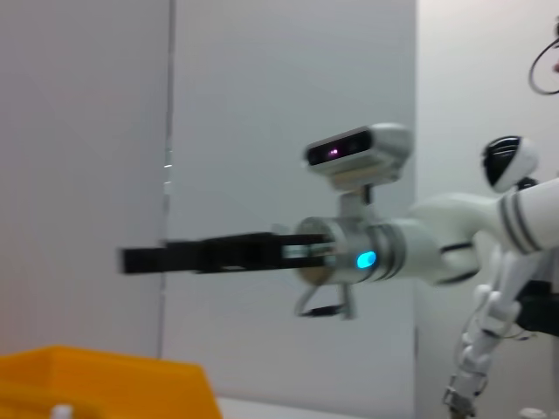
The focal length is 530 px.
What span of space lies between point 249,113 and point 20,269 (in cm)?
42.4

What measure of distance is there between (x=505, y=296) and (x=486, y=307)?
78mm

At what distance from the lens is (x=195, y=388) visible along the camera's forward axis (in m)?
0.499

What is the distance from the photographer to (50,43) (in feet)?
2.130

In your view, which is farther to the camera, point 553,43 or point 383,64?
point 553,43

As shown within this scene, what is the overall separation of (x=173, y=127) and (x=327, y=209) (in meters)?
0.299

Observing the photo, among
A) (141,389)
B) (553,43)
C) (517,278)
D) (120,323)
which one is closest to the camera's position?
(141,389)

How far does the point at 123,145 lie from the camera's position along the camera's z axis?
784 mm

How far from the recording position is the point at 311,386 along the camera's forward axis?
806mm

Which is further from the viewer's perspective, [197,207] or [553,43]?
[553,43]

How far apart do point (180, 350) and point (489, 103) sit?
1.987m

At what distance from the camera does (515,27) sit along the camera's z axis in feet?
7.755

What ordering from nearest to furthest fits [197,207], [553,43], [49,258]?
1. [49,258]
2. [197,207]
3. [553,43]

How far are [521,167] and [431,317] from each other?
2.579 ft

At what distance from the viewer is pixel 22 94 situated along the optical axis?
0.606 m

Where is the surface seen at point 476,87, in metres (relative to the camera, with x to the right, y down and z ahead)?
(0.899, -0.552, 2.381)

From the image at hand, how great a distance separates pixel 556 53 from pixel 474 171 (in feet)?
1.979

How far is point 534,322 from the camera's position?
186.7 cm

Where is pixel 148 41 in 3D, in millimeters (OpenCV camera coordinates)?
(-198, -271, 849)

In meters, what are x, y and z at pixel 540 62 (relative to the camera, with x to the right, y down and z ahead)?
(1.153, -0.649, 2.325)

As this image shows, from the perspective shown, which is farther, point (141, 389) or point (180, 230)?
point (180, 230)

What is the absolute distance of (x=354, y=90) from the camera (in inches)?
32.49

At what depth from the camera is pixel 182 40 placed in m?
0.907
